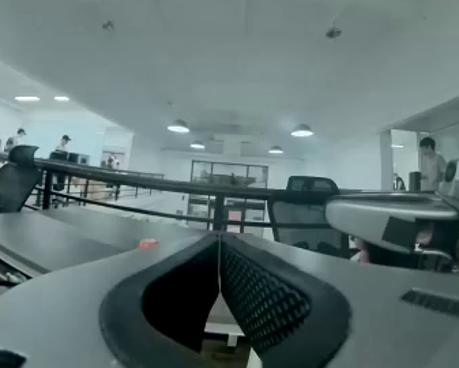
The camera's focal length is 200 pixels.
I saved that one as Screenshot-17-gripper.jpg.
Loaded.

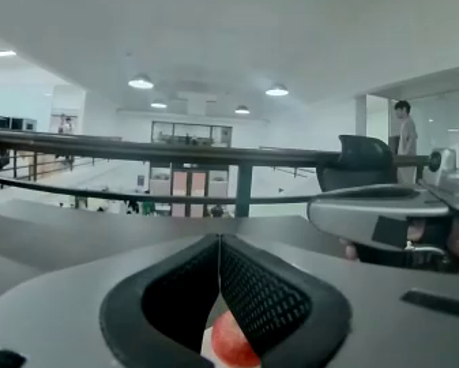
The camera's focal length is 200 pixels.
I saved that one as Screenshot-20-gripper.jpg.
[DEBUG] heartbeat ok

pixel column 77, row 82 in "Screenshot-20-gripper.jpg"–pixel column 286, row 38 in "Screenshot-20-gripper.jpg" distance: 4.63 m.
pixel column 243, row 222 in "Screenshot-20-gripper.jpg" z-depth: 0.81 m.
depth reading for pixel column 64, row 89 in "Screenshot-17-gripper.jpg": 2.64 m.
